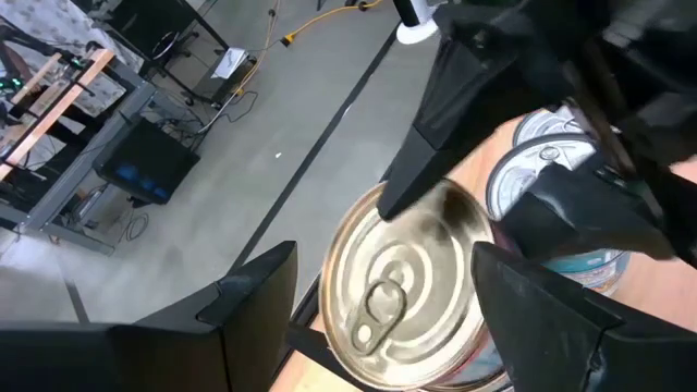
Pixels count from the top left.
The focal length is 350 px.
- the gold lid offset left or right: 1.0 cm to the right
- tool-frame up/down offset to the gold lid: 3.7 cm down
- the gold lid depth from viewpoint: 14.5 cm
